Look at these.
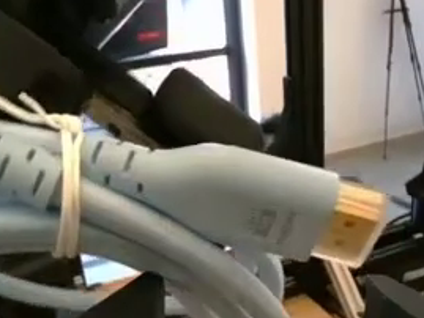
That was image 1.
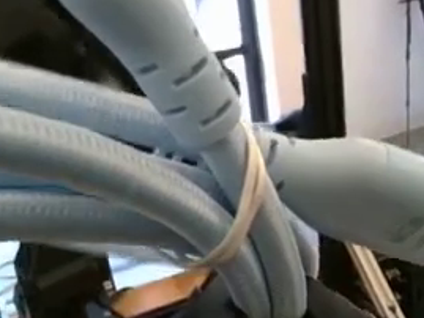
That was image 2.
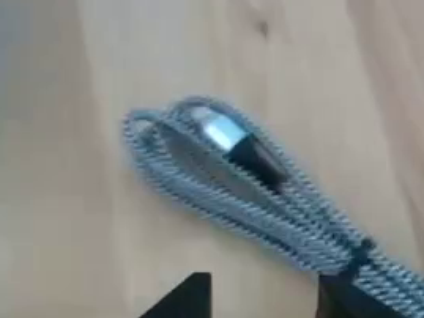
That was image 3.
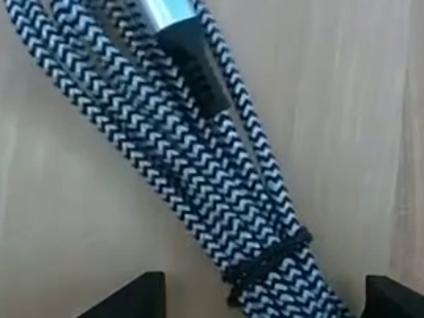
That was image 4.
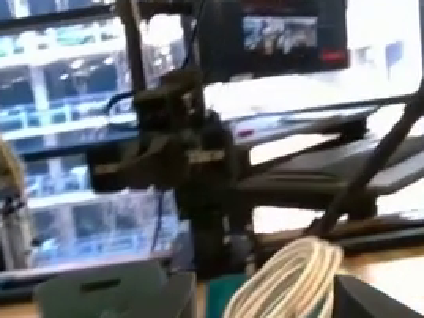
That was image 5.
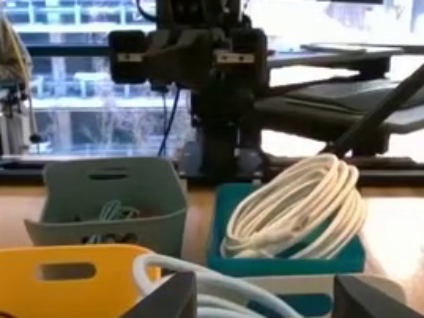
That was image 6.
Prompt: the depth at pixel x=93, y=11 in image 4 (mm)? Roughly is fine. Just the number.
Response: 110

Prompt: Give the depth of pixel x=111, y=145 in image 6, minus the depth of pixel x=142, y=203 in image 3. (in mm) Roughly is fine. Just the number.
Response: 3397

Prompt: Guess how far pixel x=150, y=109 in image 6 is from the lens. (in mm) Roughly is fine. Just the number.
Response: 3513

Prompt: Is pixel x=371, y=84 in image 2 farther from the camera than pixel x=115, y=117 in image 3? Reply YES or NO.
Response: YES

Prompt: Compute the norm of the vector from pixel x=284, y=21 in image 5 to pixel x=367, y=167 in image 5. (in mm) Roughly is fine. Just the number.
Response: 666

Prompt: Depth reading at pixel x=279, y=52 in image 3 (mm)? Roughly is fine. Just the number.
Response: 176

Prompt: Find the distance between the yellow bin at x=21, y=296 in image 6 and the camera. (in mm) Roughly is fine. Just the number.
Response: 372

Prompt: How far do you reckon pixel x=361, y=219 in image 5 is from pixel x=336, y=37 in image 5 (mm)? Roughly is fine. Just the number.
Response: 766

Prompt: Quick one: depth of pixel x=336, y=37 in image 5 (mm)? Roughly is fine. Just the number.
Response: 1461

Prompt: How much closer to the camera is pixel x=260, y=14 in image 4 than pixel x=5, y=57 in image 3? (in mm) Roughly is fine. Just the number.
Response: 77

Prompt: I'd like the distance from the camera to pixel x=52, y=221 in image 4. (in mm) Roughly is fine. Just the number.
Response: 110

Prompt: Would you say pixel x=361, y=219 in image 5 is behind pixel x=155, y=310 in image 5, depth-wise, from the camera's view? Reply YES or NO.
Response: YES

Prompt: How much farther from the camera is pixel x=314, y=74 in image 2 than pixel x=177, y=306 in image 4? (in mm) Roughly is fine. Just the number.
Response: 499

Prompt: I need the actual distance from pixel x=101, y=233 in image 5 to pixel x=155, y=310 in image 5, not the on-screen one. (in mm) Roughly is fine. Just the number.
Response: 3542

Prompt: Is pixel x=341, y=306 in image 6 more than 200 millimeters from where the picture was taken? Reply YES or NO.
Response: NO

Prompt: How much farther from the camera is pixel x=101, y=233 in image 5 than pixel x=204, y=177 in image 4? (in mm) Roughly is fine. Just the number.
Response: 3406

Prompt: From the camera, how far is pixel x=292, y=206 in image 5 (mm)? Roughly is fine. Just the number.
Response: 986

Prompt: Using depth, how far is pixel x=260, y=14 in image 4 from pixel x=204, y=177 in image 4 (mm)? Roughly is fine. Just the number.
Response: 41

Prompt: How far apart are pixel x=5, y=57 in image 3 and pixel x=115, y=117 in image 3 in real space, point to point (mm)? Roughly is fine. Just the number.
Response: 51

